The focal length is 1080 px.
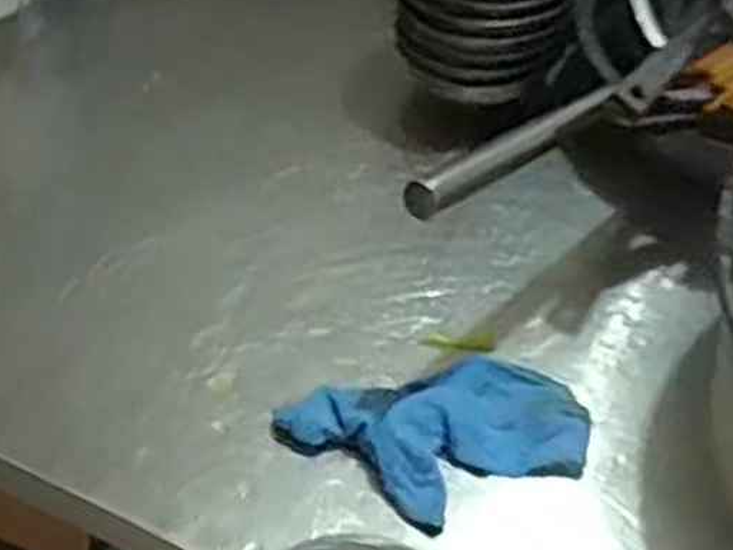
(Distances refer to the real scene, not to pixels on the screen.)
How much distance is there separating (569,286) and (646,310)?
0.196 ft

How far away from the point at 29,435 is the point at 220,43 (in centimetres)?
48.2

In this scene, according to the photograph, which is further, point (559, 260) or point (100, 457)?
point (559, 260)

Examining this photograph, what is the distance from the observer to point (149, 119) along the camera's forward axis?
106.4 centimetres

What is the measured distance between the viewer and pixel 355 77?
3.543 ft

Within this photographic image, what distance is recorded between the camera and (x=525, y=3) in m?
0.949

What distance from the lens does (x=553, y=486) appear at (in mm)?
915

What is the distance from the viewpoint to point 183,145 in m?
1.030

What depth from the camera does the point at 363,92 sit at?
1063 millimetres

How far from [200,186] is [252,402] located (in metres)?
0.261

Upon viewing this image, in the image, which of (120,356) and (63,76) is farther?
(63,76)

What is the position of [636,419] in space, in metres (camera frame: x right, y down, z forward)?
(0.195, 0.108, 0.826)

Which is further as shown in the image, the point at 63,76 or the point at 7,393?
the point at 63,76

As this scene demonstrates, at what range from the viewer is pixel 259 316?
2.847 ft

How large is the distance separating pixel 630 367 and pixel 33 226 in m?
0.517

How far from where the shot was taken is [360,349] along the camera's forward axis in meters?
0.836

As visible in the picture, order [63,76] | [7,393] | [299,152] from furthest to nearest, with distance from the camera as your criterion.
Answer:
1. [63,76]
2. [299,152]
3. [7,393]

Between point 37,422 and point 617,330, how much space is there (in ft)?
1.485

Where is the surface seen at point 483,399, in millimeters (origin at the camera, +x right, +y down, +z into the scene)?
(82, 89, 785)

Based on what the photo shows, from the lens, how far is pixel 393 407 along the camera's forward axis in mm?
764

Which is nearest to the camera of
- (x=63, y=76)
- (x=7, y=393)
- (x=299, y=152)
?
(x=7, y=393)

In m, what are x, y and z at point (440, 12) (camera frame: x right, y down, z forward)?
(0.058, -0.216, 0.949)

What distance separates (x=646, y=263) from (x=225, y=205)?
353mm
